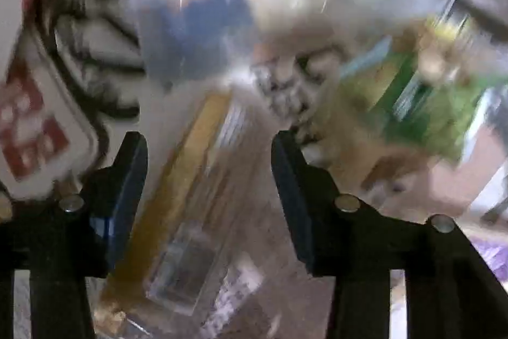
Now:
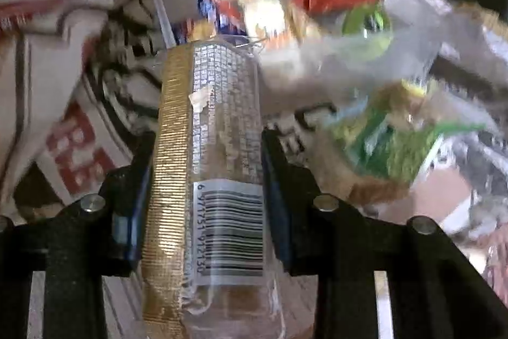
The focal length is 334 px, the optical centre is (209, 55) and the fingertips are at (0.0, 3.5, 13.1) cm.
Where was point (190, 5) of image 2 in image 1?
out of view
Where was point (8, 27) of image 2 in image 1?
out of view
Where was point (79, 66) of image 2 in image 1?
[19, 16]
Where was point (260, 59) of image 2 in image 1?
out of view
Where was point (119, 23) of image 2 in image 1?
out of view
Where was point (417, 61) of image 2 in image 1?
out of view
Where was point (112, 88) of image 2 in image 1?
[65, 40]
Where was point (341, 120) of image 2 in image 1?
[356, 71]
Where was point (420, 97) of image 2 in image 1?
[448, 41]
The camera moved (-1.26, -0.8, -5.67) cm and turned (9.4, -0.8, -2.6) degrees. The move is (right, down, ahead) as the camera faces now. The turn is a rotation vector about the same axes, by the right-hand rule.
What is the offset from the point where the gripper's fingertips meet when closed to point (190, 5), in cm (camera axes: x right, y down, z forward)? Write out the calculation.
Same point in image 1: out of view, so can't triangulate
Estimated depth ≈ 37.0 cm
Right of the camera = (x - centre x) × depth / focal length = (190 - 209) × 37.0 / 334 = -2.1 cm
Down from the camera = (y - centre y) × depth / focal length = (5 - 55) × 37.0 / 334 = -5.5 cm
Offset = (right, down, depth) - fingertips = (-2.1, -5.5, 37.0) - (0.0, 3.5, 13.1) = (-2.1, -9.0, 23.9) cm
Between the fingers? no
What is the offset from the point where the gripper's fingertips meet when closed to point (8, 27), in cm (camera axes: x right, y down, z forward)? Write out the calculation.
Same point in image 1: out of view, so can't triangulate
Estimated depth ≈ 23.7 cm
Right of the camera ≈ -16.4 cm
Down from the camera ≈ -2.2 cm
Offset = (right, down, depth) - fingertips = (-16.4, -2.2, 23.7) - (0.0, 3.5, 13.1) = (-16.4, -5.7, 10.6) cm
Between the fingers? no
